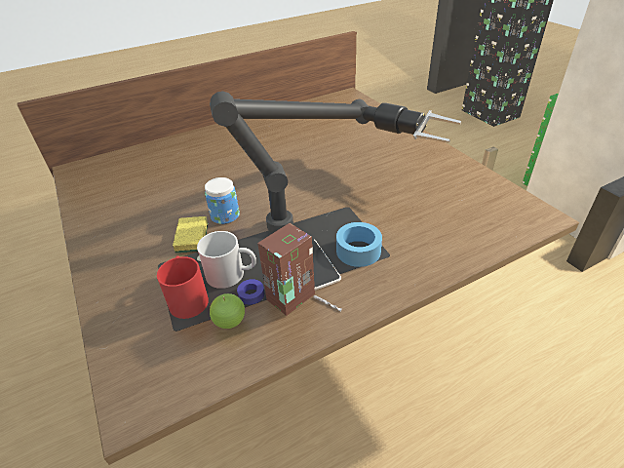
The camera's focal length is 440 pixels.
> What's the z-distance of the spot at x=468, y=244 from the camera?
1.081 metres
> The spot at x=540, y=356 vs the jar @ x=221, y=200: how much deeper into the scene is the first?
0.528 metres
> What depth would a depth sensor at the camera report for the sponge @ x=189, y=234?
1.109 metres
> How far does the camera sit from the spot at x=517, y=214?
1.160 metres
